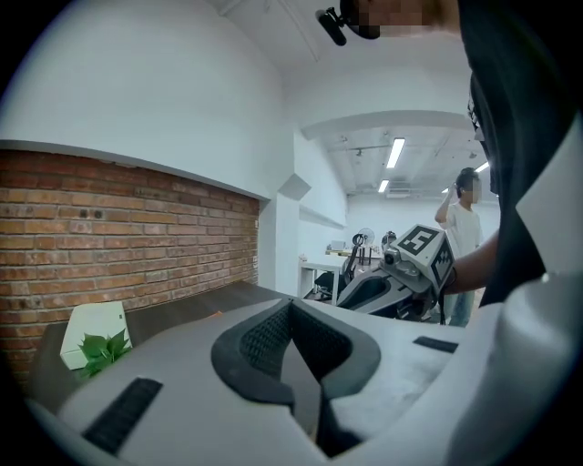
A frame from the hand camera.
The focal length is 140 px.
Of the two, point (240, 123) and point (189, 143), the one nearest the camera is point (189, 143).
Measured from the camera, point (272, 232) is 118.3 centimeters away.
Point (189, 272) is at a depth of 69.6 centimeters.
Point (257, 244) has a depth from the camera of 124.7 centimeters.
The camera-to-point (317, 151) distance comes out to 241.1 centimeters.
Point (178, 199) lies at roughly 63.4 centimeters from the camera.
